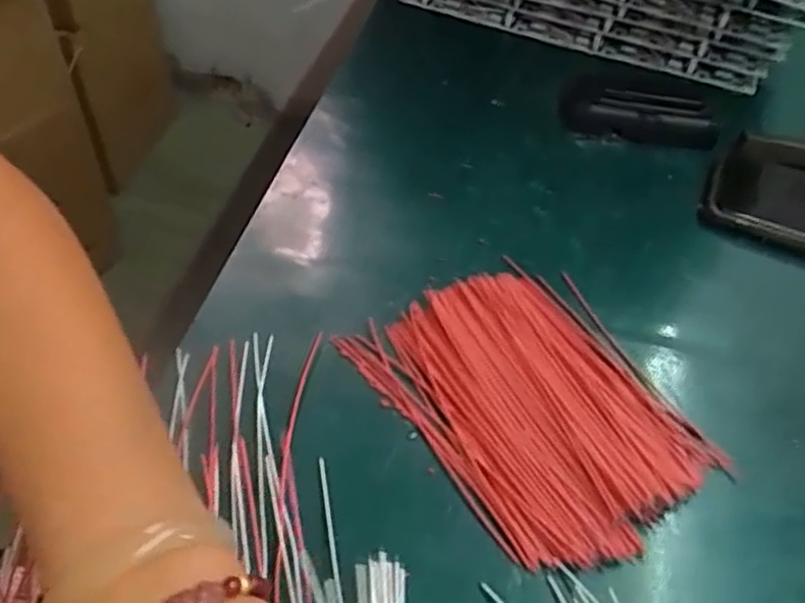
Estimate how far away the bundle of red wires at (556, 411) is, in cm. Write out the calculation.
Edge pixels: (414, 302), (638, 556)
True size: about 16.5 cm
Size in pixels = sqrt((638 - 414)^2 + (556 - 302)^2) = 339 px
Focal length: about 740 px
Distance = focal length * true size / size in pixels = 740 * 16.5 / 339 = 36.0 cm
